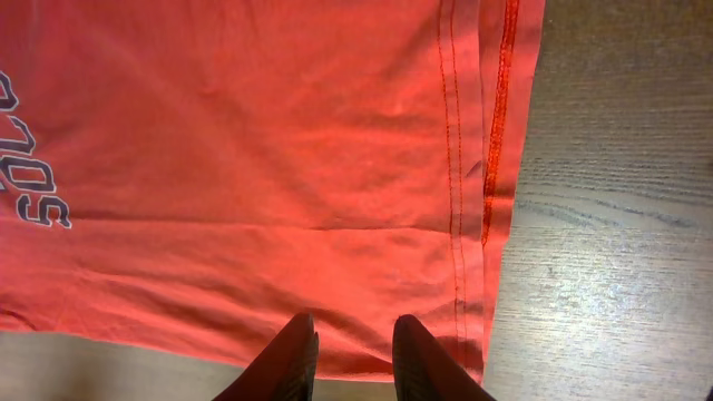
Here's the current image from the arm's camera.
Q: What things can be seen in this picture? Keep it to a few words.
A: Red fabric, wooden surface, black gripper fingers
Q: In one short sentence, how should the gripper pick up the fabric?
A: Pinch a fold near its edge and lift slowly so it doesn't slip or bunch up.
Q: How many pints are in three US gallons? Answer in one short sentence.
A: Three US gallons is 24 US pints.
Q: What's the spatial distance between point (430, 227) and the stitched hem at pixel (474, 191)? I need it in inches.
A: Estimated: 1.5 in.
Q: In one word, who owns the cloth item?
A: Unknown
